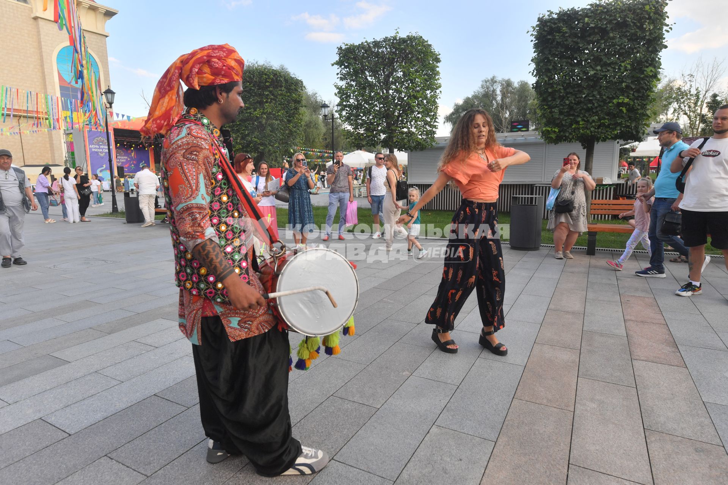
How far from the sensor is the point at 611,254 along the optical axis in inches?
289

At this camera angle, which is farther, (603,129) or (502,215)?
(502,215)

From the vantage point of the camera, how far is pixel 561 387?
276 centimetres

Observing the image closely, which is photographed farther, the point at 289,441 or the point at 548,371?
the point at 548,371

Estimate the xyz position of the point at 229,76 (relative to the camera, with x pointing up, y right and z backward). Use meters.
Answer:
(0.67, -0.55, -1.67)

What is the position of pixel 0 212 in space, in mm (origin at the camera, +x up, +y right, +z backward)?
(479, -5858, -6621)

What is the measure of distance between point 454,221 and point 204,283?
2244 mm

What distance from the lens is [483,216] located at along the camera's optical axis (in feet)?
10.5

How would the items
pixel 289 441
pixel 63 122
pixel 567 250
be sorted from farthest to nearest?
pixel 63 122, pixel 567 250, pixel 289 441

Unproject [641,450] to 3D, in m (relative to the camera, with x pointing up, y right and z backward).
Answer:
(-1.07, 1.43, -2.12)

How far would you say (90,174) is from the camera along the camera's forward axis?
30.2 m

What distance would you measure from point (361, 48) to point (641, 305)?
16.9m

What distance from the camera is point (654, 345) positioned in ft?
11.3

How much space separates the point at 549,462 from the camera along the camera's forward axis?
204 cm

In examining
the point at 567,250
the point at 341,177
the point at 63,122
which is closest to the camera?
the point at 567,250

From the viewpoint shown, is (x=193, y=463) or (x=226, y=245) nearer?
(x=226, y=245)

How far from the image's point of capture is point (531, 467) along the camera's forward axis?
1998 millimetres

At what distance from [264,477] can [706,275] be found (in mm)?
6337

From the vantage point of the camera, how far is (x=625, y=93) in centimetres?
1057

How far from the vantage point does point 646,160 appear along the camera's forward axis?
36656mm

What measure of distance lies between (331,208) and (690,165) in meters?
6.46

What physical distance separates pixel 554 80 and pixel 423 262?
300 inches

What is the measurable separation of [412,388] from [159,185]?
13430 millimetres
